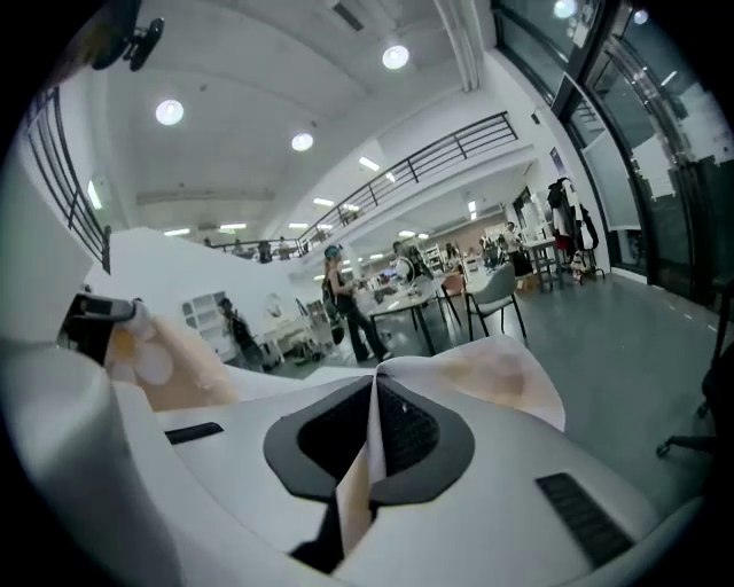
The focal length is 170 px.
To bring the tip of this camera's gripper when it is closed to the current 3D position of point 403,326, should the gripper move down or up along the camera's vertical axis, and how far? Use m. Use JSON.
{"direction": "down", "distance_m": 0.564}

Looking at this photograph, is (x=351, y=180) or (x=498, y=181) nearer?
(x=498, y=181)

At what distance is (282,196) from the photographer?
5.96 m

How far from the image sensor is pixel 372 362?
2222 mm

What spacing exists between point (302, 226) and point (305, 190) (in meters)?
3.27

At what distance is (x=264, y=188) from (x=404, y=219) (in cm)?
536.3

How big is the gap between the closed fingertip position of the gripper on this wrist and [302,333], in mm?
4350

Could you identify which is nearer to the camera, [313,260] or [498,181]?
[498,181]

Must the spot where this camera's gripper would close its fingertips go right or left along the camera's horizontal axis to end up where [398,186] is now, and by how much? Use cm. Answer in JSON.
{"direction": "right", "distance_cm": 62.0}

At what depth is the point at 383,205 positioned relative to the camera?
4.07m

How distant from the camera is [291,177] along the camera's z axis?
5.32 m

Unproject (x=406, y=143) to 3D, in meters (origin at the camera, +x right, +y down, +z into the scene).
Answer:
(0.813, -3.838, 3.570)

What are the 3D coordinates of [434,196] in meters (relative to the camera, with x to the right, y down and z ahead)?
(1.330, -2.182, 3.473)

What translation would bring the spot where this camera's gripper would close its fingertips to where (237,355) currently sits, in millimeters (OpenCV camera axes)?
(-2656, 1161, 2642)

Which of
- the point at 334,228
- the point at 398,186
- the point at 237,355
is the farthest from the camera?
the point at 334,228

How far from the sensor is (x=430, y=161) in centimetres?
341.5

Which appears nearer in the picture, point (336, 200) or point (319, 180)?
point (319, 180)

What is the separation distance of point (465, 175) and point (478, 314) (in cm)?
324.0

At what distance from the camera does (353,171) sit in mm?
5886

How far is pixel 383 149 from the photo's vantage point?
393.1cm

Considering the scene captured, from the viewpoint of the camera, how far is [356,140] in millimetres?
3959

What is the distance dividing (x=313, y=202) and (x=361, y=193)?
358.4cm

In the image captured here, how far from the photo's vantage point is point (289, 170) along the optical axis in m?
4.96

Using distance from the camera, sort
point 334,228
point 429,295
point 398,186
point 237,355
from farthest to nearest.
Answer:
1. point 334,228
2. point 398,186
3. point 237,355
4. point 429,295

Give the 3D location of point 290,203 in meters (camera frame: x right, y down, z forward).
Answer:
(-3.310, -3.564, 5.979)

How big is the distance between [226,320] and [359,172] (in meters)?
6.71

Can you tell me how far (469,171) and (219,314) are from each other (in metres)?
5.83
